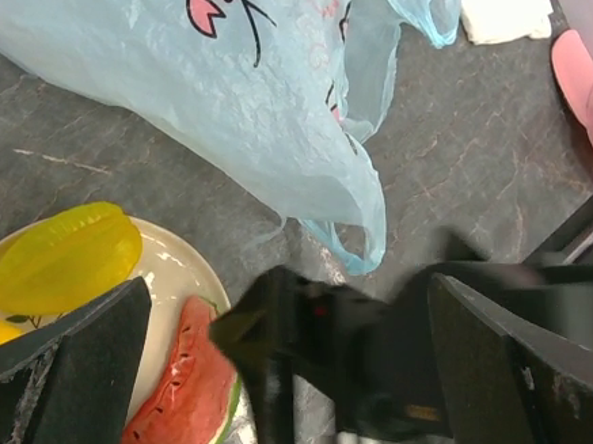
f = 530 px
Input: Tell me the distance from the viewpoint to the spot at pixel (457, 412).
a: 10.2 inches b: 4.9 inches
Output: b
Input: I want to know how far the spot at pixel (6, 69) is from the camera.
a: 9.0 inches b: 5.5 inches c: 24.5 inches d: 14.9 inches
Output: d
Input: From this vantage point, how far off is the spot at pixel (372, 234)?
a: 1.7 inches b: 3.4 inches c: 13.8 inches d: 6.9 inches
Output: c
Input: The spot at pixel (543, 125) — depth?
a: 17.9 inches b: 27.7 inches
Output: b
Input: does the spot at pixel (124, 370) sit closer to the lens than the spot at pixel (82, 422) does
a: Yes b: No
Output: b
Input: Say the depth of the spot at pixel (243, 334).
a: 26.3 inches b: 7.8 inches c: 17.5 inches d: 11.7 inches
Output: d
